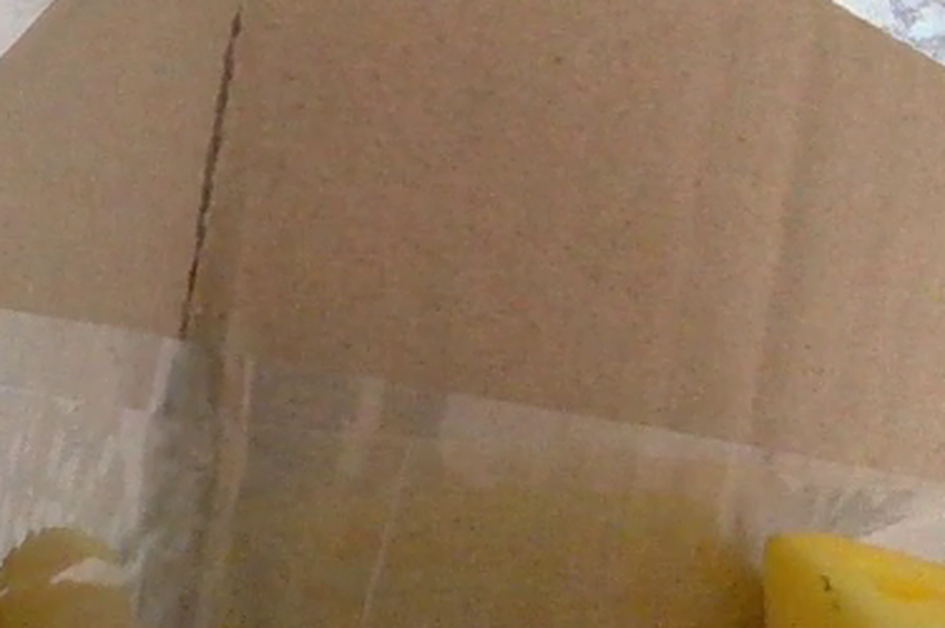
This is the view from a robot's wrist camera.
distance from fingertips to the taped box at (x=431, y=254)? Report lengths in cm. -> 3.9
